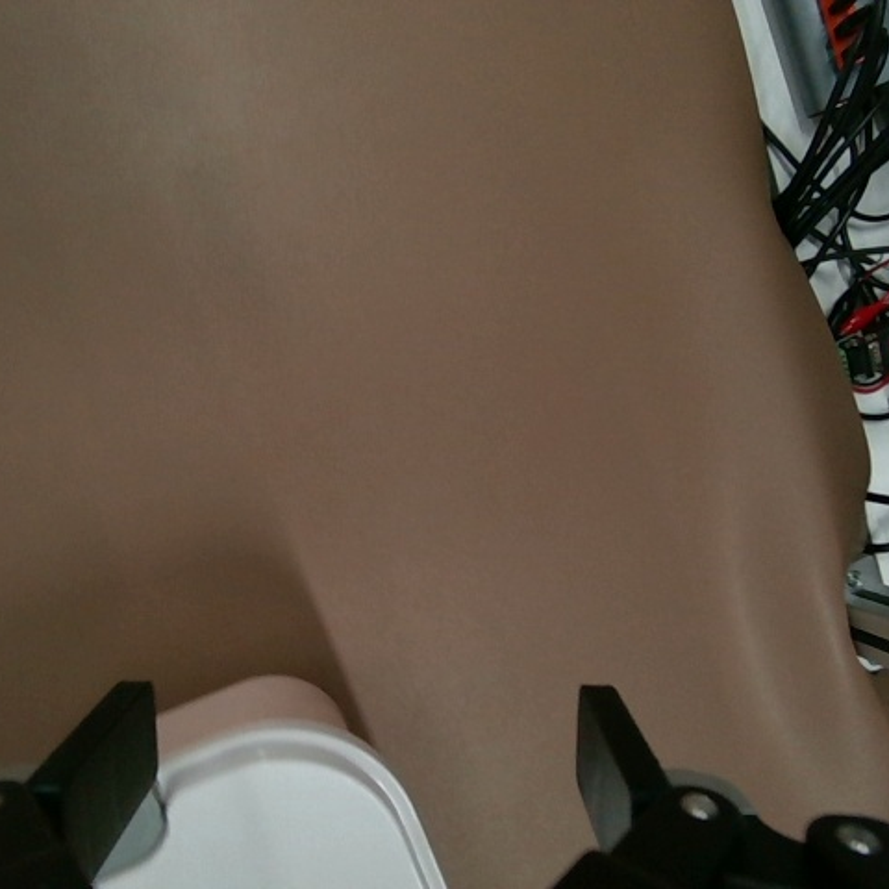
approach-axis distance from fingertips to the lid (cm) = 10.6
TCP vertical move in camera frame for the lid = down
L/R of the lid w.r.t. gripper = left
